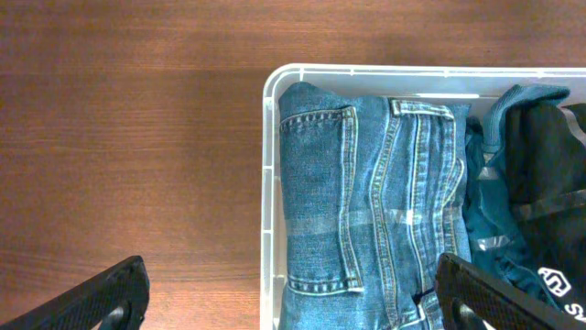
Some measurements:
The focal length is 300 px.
- What is the up/down distance the TCP must travel in the tool frame to align with the container at [440, 85] (centimetres)?
= up: 1.9
- Which way is the blue cloth at [501, 256] from the fingertips, left or right, and how far (centimetres)?
= right: 20.8
- For alignment with the jeans at [373, 165], what lateral step should the arm take (centimetres)?
= right: 7.0
- Which way is the black garment at [546, 127] from the gripper, left or right?
= right
